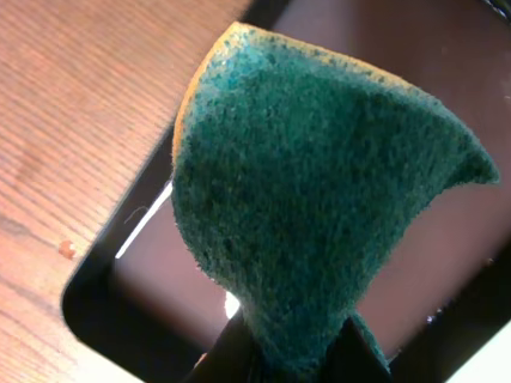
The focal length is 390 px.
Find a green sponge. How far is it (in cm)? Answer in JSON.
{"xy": [312, 192], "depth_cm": 6.5}
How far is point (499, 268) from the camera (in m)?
0.215
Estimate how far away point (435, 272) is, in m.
0.225
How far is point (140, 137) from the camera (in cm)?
22.0
